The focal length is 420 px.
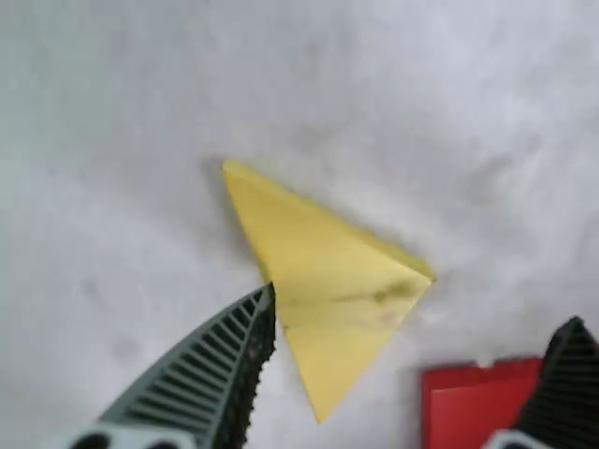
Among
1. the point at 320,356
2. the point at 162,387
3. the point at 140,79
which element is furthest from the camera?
the point at 320,356

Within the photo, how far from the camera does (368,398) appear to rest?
0.150 m

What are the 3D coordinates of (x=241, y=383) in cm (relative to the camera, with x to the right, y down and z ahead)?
(-1.2, 3.4, 9.1)

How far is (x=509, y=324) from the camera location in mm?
137

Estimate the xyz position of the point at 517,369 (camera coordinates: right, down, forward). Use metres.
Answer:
(0.072, 0.048, 0.140)

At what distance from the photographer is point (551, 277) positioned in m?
0.130

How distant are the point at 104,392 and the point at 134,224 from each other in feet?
0.225

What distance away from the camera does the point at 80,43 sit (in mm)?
103

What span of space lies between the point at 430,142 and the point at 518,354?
0.267ft

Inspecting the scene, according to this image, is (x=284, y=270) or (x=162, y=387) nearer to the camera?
(x=162, y=387)

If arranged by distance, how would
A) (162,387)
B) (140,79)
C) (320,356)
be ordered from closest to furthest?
(162,387) < (140,79) < (320,356)

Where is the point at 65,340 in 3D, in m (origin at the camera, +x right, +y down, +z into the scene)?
(-0.077, 0.038, 0.140)

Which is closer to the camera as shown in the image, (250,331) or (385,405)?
(250,331)

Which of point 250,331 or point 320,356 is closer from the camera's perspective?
point 250,331

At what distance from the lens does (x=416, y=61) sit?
10.5cm

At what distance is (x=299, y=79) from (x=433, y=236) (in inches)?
2.32

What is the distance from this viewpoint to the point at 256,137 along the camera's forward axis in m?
0.112

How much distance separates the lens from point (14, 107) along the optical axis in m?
0.109

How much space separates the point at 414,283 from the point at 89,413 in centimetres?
12.5

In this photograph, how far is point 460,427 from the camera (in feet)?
0.478

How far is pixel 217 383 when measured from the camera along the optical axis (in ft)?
0.287

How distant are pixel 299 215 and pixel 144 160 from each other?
0.044 metres

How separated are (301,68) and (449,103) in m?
0.039
